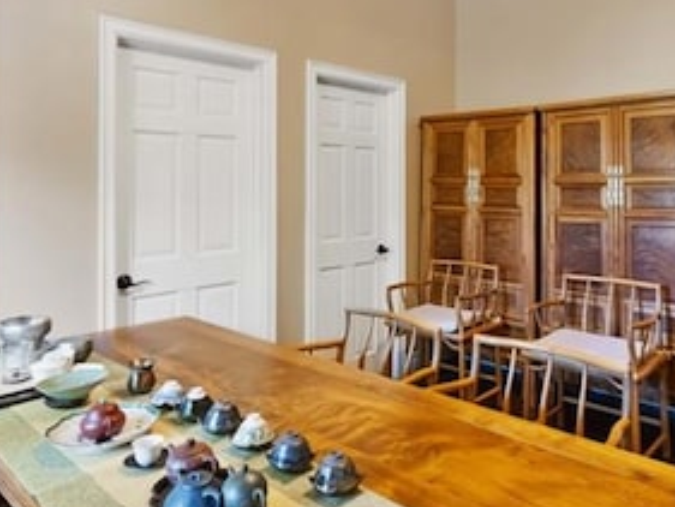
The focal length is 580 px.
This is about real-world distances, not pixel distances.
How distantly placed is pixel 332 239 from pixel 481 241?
989 millimetres

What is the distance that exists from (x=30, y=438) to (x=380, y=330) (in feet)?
9.59

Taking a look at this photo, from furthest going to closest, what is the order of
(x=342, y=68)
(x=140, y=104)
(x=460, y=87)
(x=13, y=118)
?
1. (x=460, y=87)
2. (x=342, y=68)
3. (x=140, y=104)
4. (x=13, y=118)

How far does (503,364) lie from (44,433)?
2.79m

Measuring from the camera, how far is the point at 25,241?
2639mm

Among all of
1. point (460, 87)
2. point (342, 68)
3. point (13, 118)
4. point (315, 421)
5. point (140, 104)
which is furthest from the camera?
point (460, 87)

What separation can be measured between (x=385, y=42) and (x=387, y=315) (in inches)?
87.7

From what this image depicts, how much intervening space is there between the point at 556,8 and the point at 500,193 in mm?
1448

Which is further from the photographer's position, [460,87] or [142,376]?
[460,87]

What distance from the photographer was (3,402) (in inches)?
62.4

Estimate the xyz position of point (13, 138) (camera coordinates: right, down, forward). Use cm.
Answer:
(-131, -50, 255)

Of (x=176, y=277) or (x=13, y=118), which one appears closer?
(x=13, y=118)

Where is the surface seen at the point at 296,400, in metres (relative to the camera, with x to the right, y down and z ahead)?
(-0.09, 0.37, 1.58)

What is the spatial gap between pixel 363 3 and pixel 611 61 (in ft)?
5.65

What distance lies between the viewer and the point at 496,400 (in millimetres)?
3523

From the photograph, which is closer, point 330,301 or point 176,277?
point 176,277

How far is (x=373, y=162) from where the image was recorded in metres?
4.11

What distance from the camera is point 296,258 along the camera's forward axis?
3.62m

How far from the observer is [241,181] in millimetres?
3421

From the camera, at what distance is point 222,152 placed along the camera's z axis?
3346 mm

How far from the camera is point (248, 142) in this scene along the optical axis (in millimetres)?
3415

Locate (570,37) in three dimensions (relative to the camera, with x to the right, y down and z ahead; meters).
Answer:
(1.65, -1.53, 3.72)

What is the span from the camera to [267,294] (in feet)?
11.4
